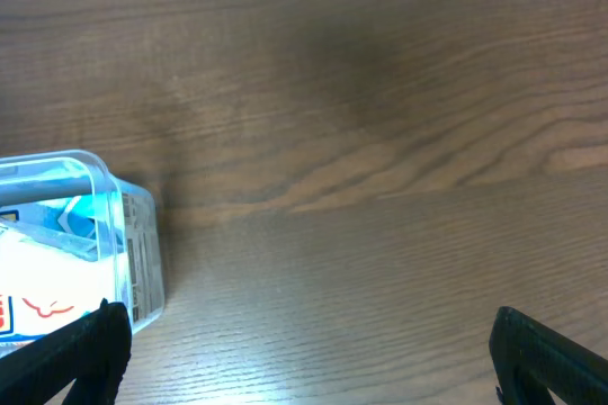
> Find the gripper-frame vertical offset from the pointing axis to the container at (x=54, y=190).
Down: 3.5 centimeters
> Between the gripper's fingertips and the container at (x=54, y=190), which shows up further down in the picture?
The gripper's fingertips
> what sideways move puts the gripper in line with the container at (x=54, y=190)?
Left: 19.3 centimeters
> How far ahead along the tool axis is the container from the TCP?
17.8 centimeters
